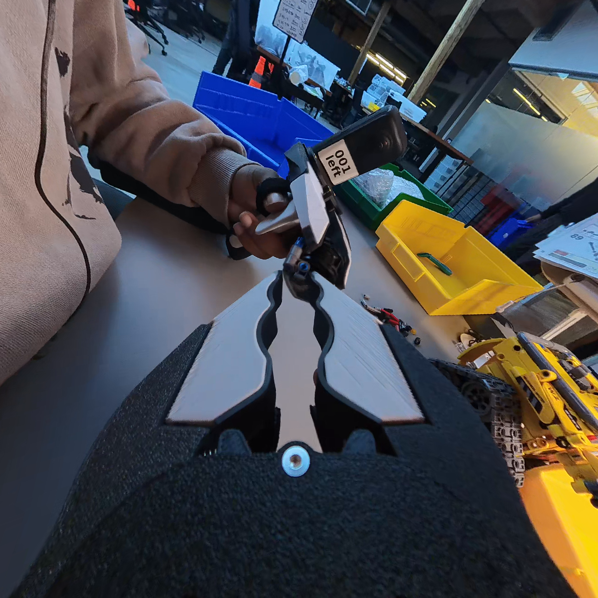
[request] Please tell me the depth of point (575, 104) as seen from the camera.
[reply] It's about 378.0 centimeters away.
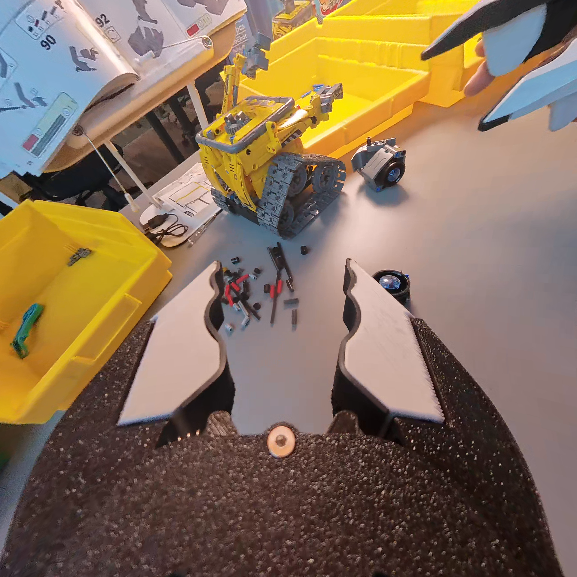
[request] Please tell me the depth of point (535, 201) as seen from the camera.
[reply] It's about 23.5 centimeters away.
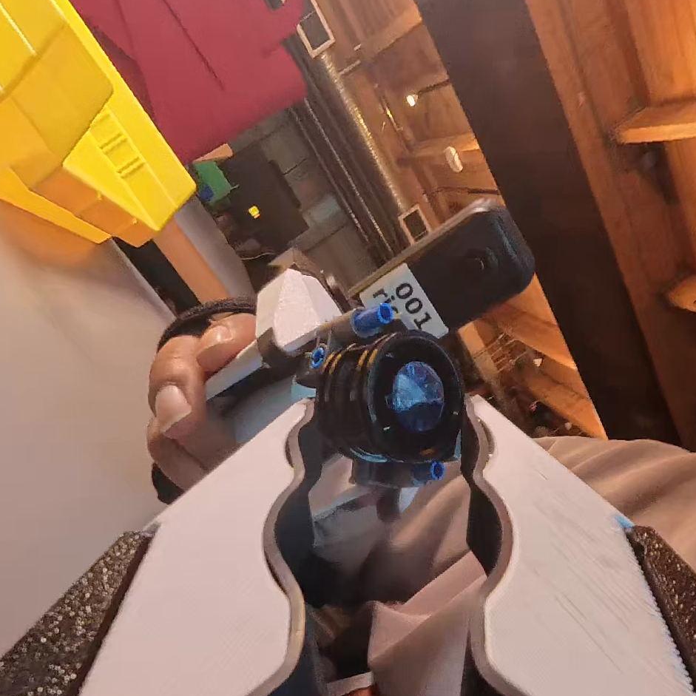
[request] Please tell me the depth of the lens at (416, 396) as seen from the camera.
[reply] It's about 13.4 centimeters away.
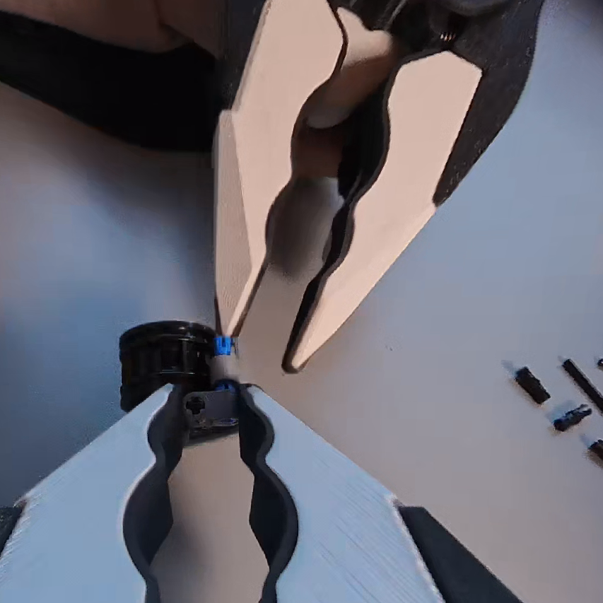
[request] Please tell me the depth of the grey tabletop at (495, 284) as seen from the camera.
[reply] It's about 28.7 centimeters away.
